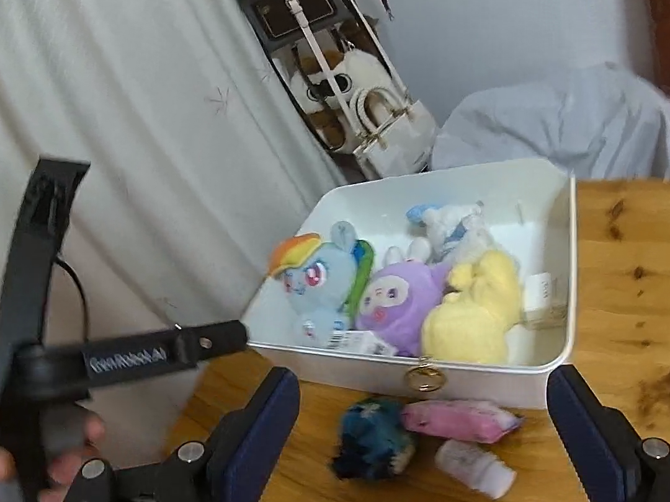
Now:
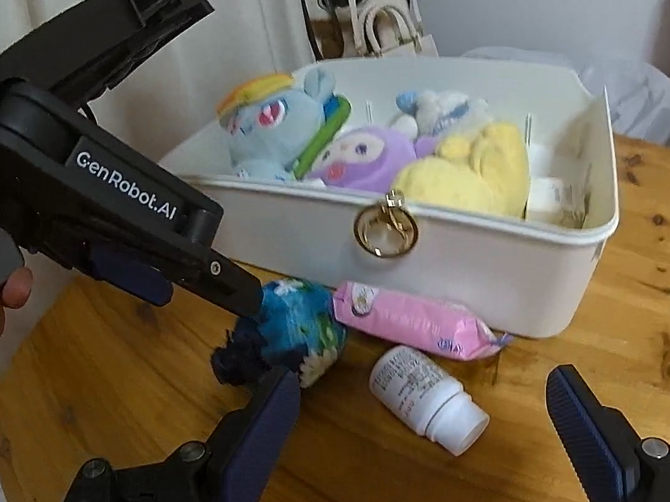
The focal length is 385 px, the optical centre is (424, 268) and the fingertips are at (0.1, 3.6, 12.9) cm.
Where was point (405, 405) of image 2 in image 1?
[461, 473]
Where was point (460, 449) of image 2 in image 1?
[501, 493]
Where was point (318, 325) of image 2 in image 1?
[397, 434]
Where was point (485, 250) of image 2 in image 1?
[490, 380]
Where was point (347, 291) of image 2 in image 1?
[410, 410]
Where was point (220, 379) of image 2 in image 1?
[339, 477]
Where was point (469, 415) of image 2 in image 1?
[504, 473]
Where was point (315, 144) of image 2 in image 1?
[356, 290]
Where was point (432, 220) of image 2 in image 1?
[452, 369]
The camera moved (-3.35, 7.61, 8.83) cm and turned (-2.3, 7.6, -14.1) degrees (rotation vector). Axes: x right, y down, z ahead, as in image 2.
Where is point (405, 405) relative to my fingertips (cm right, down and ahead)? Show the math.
Same point in image 1: (461, 473)
Lens distortion: too large to triangulate
Depth by eye ≈ 15.9 cm
Right of the camera ≈ -0.8 cm
Down from the camera ≈ 6.0 cm
From the fingertips = (right, down, depth) − fingertips = (-0.8, 6.0, 15.9) − (0.1, 3.6, 12.9) = (-0.9, 2.4, 3.0) cm
Between the fingers? no
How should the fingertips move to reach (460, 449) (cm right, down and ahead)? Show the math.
Same point in image 1: (501, 493)
Lens distortion: large, but it has little effect on this depth
With the camera's turn undone = (501, 493) rotated by (2.3, -7.6, 14.1) degrees = (395, 477)
Parallax in x = 395 − 460 = -65 px
Pixels from centre = 395 − 424 = -29 px
Depth = (focal length × move right − pixels from centre × move ahead) / parallax = (385 × (-3.35) − (-29) × 8.83) / (-65) = (-1289.75 − (-256.07)) / (-65) = -1033.68 / (-65) = 15.9 cm
Right of the camera ≈ 1.6 cm
Down from the camera ≈ 8.2 cm
From the fingertips = (right, down, depth) − fingertips = (1.6, 8.2, 15.9) − (0.1, 3.6, 12.9) = (1.5, 4.6, 3.0) cm
Between the fingers? no
